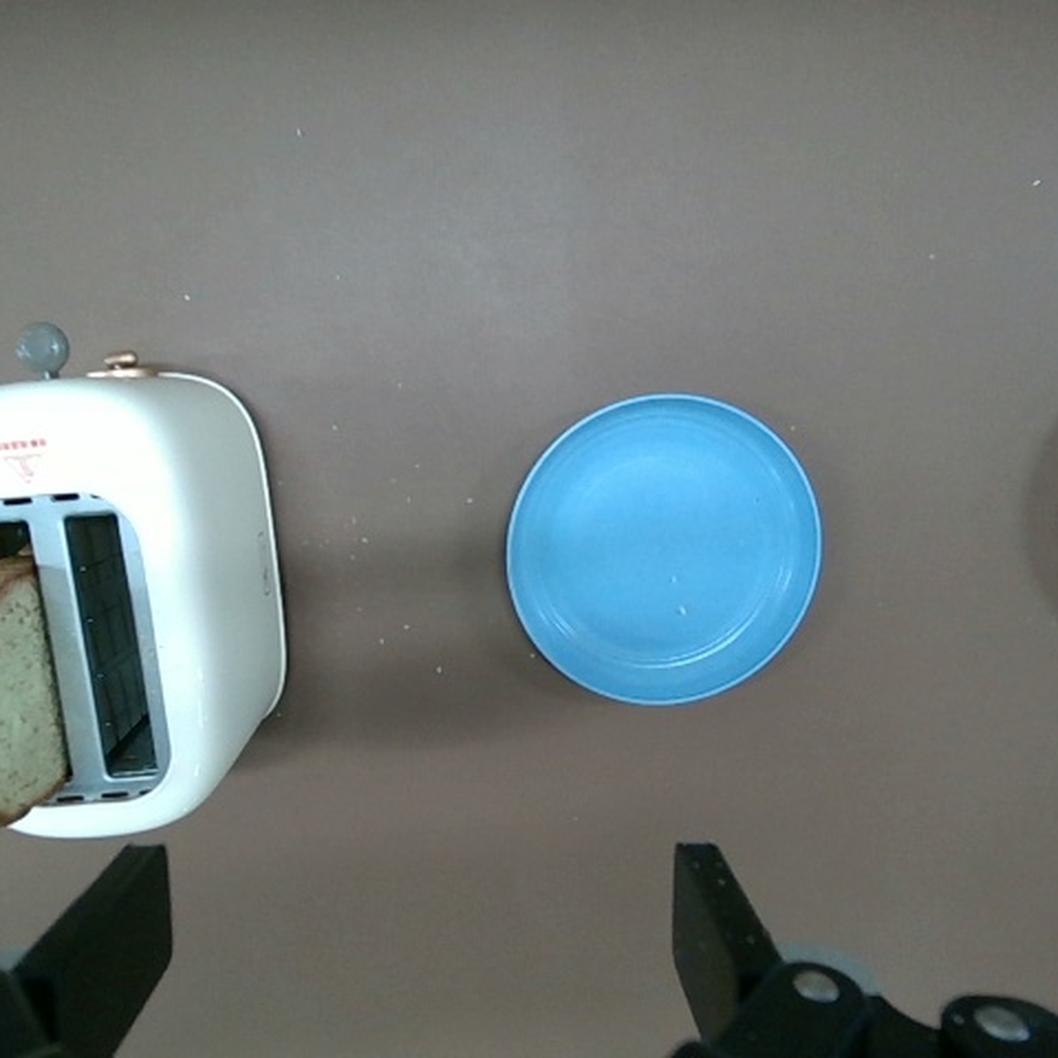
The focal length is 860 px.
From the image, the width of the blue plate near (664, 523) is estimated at 20 centimeters.
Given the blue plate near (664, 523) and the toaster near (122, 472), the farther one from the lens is the blue plate.
